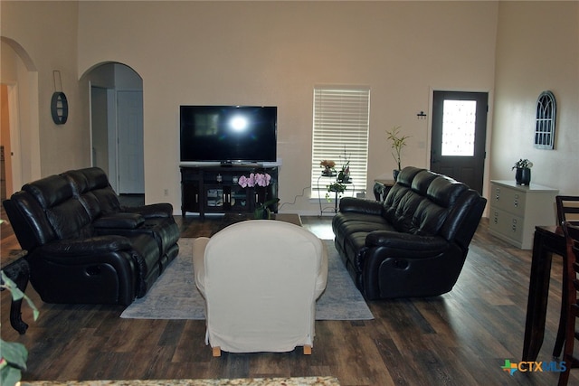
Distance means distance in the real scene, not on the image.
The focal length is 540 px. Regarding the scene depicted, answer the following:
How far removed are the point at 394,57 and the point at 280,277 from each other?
252 inches

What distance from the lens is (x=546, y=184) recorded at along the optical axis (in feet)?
23.0

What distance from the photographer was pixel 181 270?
5488 mm

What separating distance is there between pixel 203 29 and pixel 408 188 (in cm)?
461

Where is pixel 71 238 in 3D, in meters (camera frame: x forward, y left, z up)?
(4.52, 1.84, -0.38)

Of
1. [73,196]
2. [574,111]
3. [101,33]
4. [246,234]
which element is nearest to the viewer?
[246,234]

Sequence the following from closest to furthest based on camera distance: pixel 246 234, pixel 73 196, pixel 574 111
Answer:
pixel 246 234 → pixel 73 196 → pixel 574 111

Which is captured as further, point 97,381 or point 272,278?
point 272,278

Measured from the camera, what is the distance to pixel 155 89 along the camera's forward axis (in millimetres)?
8727

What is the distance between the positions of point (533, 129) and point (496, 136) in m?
1.32

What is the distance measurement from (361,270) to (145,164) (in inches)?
212

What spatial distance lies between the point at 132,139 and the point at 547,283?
30.4 ft

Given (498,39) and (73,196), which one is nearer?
(73,196)

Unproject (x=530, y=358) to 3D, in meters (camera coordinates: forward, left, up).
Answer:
(3.46, -1.55, -1.07)

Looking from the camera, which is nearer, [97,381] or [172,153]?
[97,381]

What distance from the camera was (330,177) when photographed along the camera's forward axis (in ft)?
29.1

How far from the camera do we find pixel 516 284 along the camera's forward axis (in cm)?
527

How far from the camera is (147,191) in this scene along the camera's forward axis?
8.97 m

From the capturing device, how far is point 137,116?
1102cm

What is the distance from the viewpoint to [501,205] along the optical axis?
23.9ft

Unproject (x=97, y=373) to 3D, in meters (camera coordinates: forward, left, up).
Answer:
(3.27, 1.17, -1.10)

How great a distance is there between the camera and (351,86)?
28.8 feet

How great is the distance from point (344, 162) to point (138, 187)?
4.62 meters
